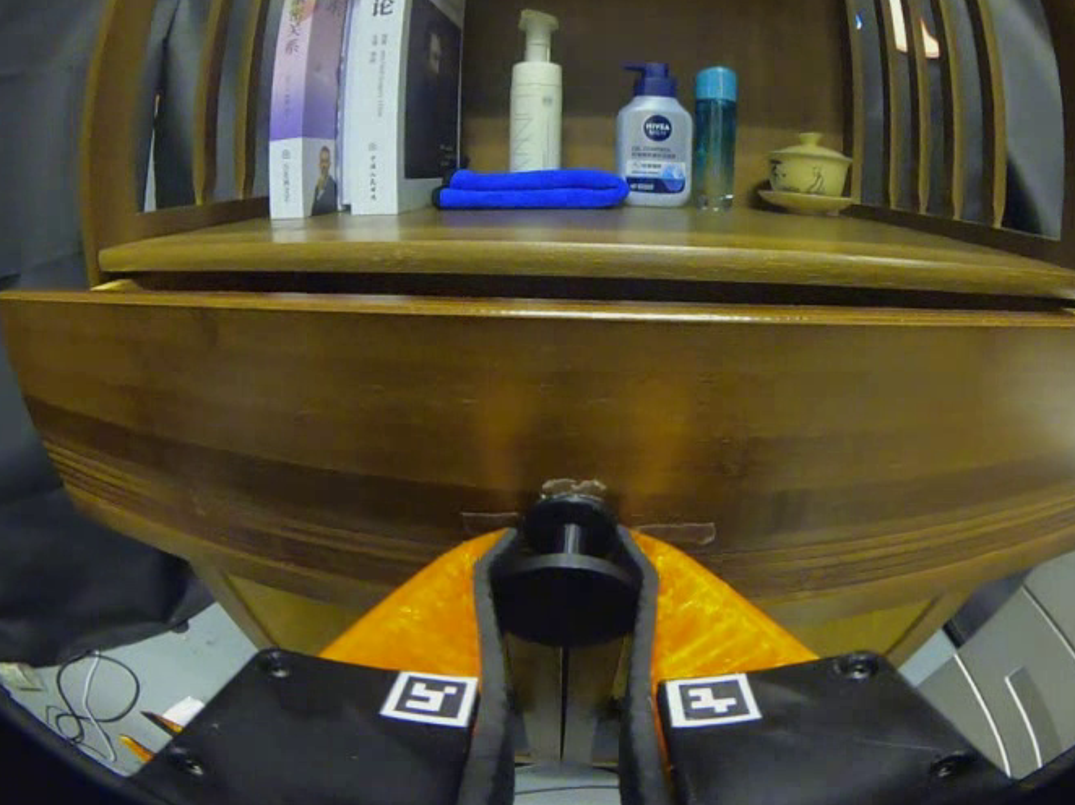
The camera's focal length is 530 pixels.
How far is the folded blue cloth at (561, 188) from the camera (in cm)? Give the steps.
Real span: about 13.5 cm
Endpoints: (440, 190), (627, 188)
Span in pixels = sqrt((627 - 440)^2 + (190 - 188)^2) = 187 px
Depth = focal length * real span / span in pixels = 530 * 13.5 / 187 = 38.3 cm
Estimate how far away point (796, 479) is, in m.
0.14
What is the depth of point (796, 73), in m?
0.47
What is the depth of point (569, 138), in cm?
50.8
